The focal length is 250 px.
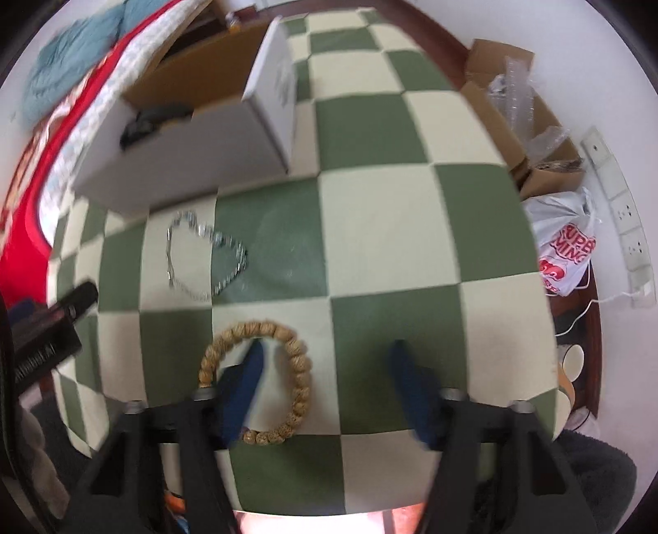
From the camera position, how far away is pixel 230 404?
0.071 m

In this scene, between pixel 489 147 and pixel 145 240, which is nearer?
pixel 489 147

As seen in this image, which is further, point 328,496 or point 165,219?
point 165,219

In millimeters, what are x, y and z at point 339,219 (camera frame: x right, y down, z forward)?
(8, -36, 152)

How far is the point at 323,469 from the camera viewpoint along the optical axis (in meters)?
0.125

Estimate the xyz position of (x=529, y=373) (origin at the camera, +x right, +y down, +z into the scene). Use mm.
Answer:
(130, 61, 117)

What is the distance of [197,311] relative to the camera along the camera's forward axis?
6.11 inches

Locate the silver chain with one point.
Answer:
[205, 255]

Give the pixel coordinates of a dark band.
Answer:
[151, 119]

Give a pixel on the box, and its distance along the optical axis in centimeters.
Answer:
[180,156], 12.5 centimeters

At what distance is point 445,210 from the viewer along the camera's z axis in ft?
0.469

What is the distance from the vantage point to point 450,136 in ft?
0.497

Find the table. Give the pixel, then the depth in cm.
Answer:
(382, 229), 14.7 cm

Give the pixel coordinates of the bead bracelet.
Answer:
(297,365)

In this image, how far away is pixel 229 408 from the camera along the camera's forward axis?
0.069 meters

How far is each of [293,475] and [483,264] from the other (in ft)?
0.590

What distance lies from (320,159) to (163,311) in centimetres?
15.9

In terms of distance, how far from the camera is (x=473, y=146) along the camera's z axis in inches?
5.82

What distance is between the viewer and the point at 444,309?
13.3 cm

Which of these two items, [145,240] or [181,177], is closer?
[181,177]

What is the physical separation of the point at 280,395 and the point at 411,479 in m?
0.101

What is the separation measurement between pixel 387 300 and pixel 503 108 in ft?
2.599
